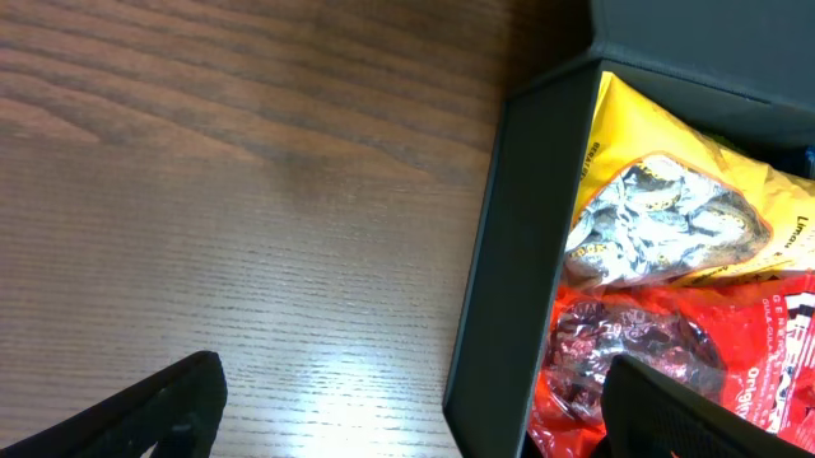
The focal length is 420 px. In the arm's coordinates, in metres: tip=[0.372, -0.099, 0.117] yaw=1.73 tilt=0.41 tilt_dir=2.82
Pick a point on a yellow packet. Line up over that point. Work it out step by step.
Yellow packet: pixel (692, 216)
Spot straight below the gripper: (361, 269)
Gap right in the image ~ 0.135 m
Gap up in the image ~ 0.032 m
Image right, in the arm's axes = (cos(yaw), sin(yaw)) = (cos(1.73), sin(1.73)) = (-0.159, 0.987)
Image up, in the arm's axes = (-sin(yaw), cos(yaw)) = (-0.987, -0.159)
Move = gap right * image right + gap up * image up = 0.135 * (-0.159, 0.987) + 0.032 * (-0.987, -0.159) = (-0.053, 0.128) m
New position = tip + move = (0.372, -0.099) + (-0.053, 0.128) = (0.319, 0.029) m
Length of the move = sqrt((-0.053)**2 + 0.128**2) = 0.139 m
Already lined up (within 0.02 m)? 0.139 >= 0.02, so no
